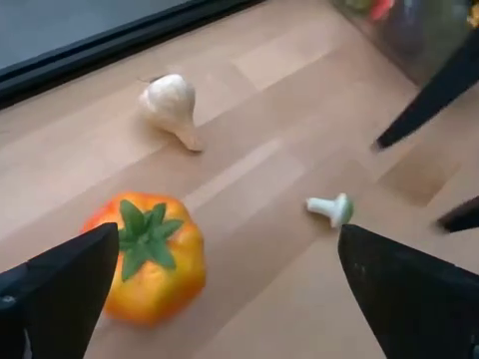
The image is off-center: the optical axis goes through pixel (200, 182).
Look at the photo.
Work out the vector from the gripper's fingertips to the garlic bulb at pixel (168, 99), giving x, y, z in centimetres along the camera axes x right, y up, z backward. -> (-3.5, 8.3, -13.7)
